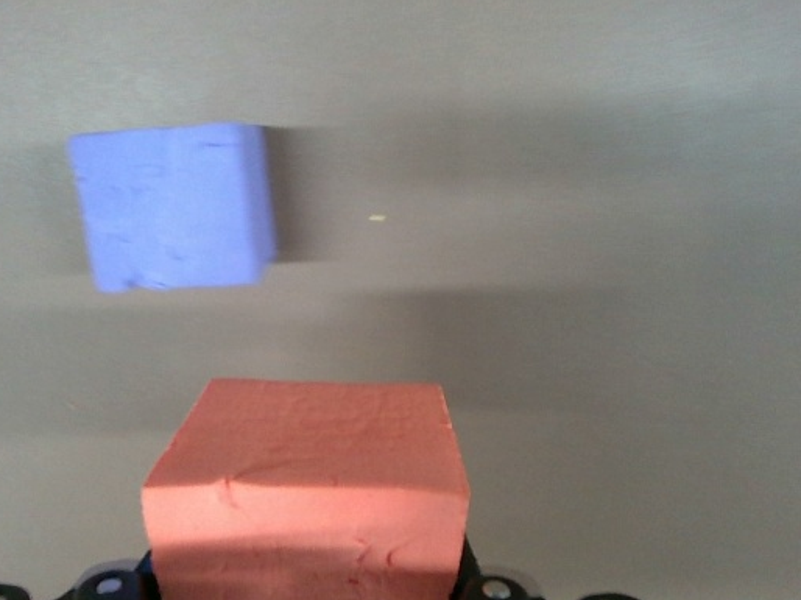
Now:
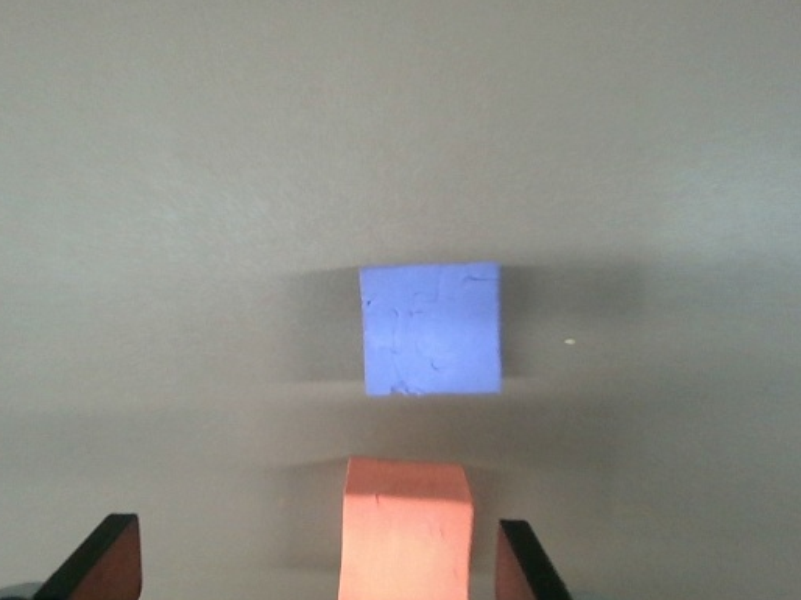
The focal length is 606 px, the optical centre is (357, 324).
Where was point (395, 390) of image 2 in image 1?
[133, 285]
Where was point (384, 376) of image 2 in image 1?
[116, 269]
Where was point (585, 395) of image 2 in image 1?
[400, 278]
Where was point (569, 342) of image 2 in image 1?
[375, 218]
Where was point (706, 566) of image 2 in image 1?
[538, 456]
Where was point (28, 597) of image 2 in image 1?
on the gripper
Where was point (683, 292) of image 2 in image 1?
[511, 153]
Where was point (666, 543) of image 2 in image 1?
[495, 435]
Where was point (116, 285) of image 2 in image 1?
out of view
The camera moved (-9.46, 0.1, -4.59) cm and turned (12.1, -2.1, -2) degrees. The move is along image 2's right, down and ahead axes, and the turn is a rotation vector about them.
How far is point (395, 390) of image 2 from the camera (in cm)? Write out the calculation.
In image 1: (133, 285)
Lens distortion: small
With the camera's turn undone = (133, 285) rotated by (-12.1, 2.1, 2) degrees = (156, 406)
Disparity in x = 156 − 395 = -239 px
Pixels from centre = 156 − 357 = -201 px
Depth = (focal length × move right − pixels from centre × move ahead) / disparity = (606 × (-9.46) − (-201) × (-4.59)) / (-239) = (-5732.76 − 922.59) / (-239) = -6655.35 / (-239) = 27.8 cm
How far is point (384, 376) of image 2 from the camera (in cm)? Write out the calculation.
In image 1: (116, 269)
Lens distortion: small
With the camera's turn undone = (116, 269) rotated by (-12.1, 2.1, 2) degrees = (141, 389)
Disparity in x = 141 − 384 = -243 px
Pixels from centre = 141 − 357 = -216 px
Depth = (focal length × move right − pixels from centre × move ahead) / disparity = (606 × (-9.46) − (-216) × (-4.59)) / (-243) = (-5732.76 − 991.44) / (-243) = -6724.2 / (-243) = 27.7 cm
